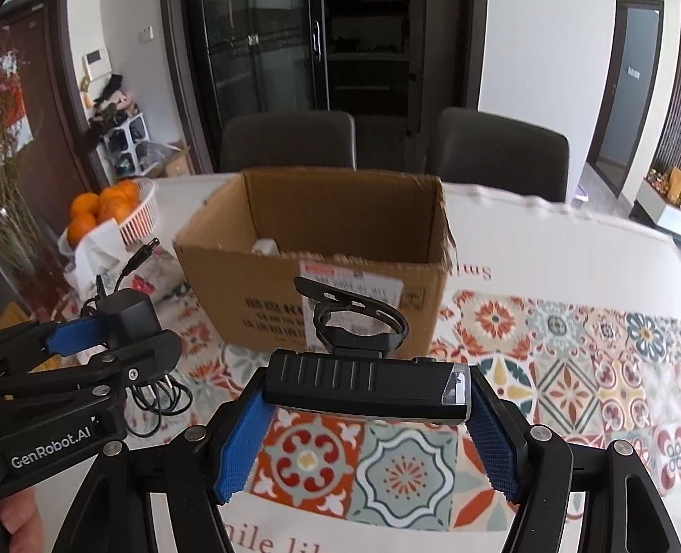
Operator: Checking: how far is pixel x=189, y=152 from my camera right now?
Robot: around 164.7 centimetres
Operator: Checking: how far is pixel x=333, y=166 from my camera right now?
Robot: around 67.9 centimetres
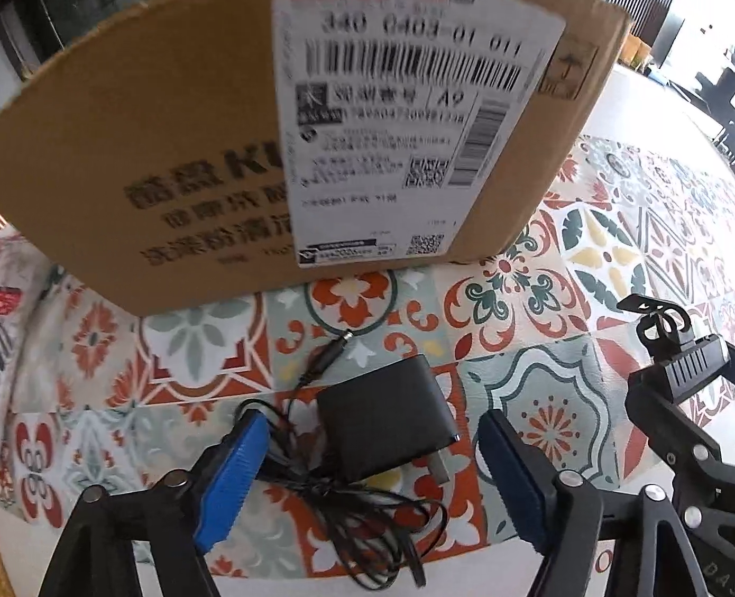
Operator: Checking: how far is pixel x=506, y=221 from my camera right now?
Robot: around 14.6 centimetres
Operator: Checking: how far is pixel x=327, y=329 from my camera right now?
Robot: around 17.0 centimetres
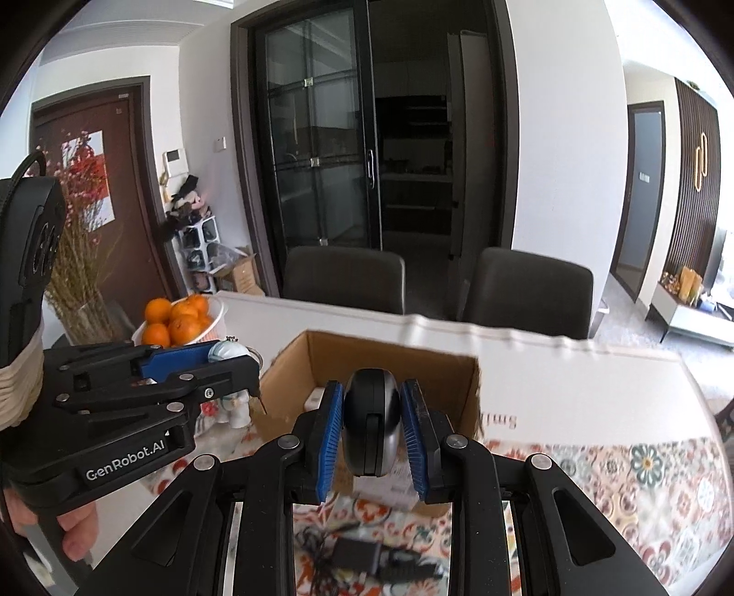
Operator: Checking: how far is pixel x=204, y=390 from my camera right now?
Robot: around 10.6 centimetres
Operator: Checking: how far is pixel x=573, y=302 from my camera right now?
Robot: around 65.7 centimetres
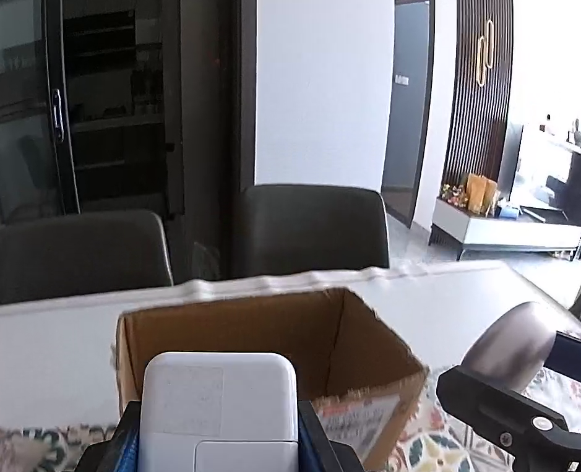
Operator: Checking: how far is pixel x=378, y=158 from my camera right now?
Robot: around 169.3 centimetres
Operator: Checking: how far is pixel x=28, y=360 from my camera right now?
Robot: around 43.2 centimetres
